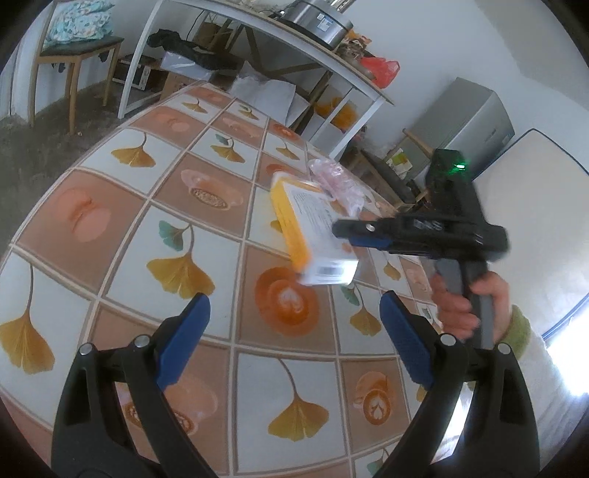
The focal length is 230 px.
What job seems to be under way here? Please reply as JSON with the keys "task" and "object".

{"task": "picking up or moving an item with a hand-held gripper", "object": "yellow-and-white box"}

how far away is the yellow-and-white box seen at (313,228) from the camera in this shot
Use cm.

The distance from the camera to the yellow-and-white box seen at (313,228) is 23.2 cm.

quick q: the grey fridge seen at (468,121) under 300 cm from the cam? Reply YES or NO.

YES

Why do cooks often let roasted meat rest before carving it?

Resting helps the meat keep more of its juices when it is cut.

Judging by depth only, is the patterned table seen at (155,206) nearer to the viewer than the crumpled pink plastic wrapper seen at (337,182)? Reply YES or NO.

YES

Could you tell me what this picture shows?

A wide-angle view looks across a table with a leaf-patterned, tiled-looking cover in a cluttered room, with a few items on top and a hand holding a black device on the right.

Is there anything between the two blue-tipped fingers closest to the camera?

No, nothing

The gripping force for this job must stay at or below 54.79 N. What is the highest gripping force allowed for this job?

The highest gripping force allowed is 54.79 N.

